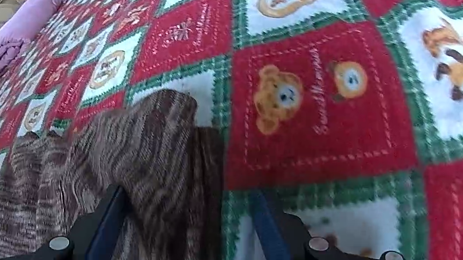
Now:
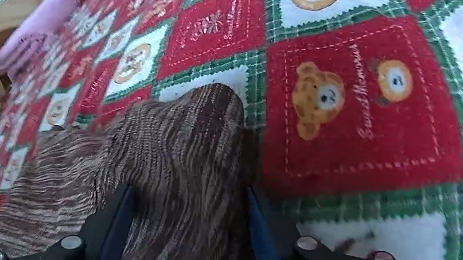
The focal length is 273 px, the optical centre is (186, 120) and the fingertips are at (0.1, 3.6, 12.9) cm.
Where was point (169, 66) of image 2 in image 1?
[142, 72]
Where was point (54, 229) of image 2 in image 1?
[34, 230]
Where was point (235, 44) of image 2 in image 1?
[203, 50]
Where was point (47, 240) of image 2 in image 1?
[29, 241]
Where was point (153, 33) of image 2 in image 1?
[127, 40]
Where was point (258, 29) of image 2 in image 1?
[225, 36]
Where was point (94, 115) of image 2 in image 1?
[70, 120]
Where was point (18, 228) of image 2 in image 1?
[0, 229]
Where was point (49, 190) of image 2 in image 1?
[27, 193]
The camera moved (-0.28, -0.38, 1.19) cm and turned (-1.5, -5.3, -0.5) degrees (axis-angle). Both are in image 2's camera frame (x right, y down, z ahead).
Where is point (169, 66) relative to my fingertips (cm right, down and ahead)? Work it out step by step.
Match in image 1: (142, 72)
Lens distortion: small
Without the rotation = (142, 72) rotated by (1.5, 5.3, 0.5) degrees = (168, 65)
Shift in x = 168 - 169 = -1 px, too small to triangulate
Depth by eye ≈ 21.7 cm
Right of the camera = (x - centre x) · depth / focal length = (169 - 186) · 21.7 / 273 = -1.4 cm
Down from the camera = (y - centre y) · depth / focal length = (66 - 120) · 21.7 / 273 = -4.3 cm
Offset = (right, down, depth) - fingertips = (-1.4, -4.3, 21.7) - (0.1, 3.6, 12.9) = (-1.5, -7.9, 8.8) cm
Between the fingers? no
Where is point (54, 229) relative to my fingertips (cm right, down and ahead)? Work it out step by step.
Match in image 1: (34, 230)
Lens distortion: too large to triangulate
Depth by eye ≈ 14.3 cm
Right of the camera ≈ -8.1 cm
Down from the camera ≈ 6.7 cm
Offset = (right, down, depth) - fingertips = (-8.1, 6.7, 14.3) - (0.1, 3.6, 12.9) = (-8.2, 3.1, 1.4) cm
Between the fingers? no
